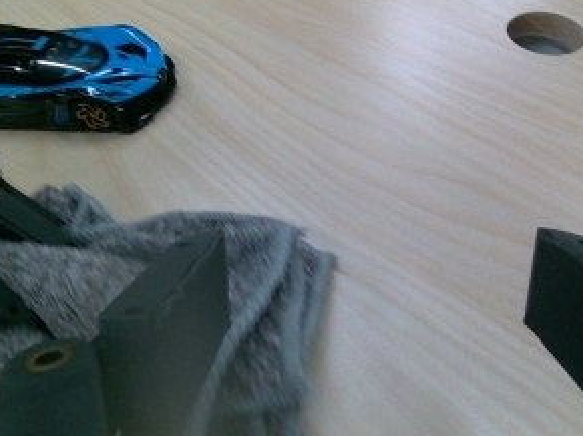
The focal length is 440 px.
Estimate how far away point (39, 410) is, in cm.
5.0
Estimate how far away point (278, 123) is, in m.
0.242
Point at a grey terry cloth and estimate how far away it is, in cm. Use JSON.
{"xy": [67, 280], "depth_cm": 13.4}
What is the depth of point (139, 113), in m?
0.241
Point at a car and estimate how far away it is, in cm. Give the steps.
Position in the image: (73, 79)
Endpoints: (40, 127), (48, 31)
Apparent size = sqrt((48 - 40)^2 + (127 - 31)^2) = 96 px
True size: about 5.5 cm
Depth = focal length * true size / apparent size = 440 * 5.5 / 96 = 25.2 cm
